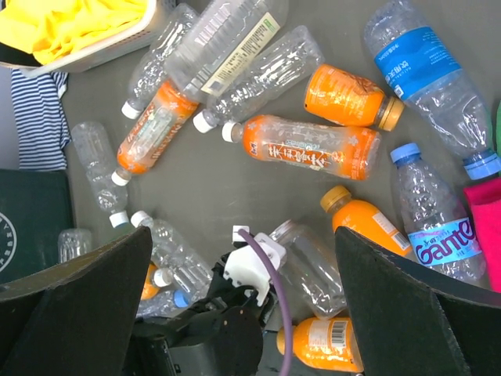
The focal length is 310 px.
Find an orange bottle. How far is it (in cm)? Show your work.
Position in the image: (341, 97)
Endpoints: (309, 86), (398, 118)
Apparent size = √((398 - 309)² + (118 - 86)²) = 95 px
Real size ≈ 11.4 cm
Distance from the camera = focal length · real size / apparent size = 310 · 11.4 / 95 = 37.2 cm
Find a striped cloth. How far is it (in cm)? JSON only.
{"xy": [39, 113], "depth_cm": 71.0}
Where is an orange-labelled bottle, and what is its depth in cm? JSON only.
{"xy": [324, 342], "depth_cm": 38.7}
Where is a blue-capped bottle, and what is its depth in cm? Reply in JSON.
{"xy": [437, 225], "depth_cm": 32.8}
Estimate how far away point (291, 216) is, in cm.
46.2
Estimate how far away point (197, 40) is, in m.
0.43
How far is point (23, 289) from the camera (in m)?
0.07
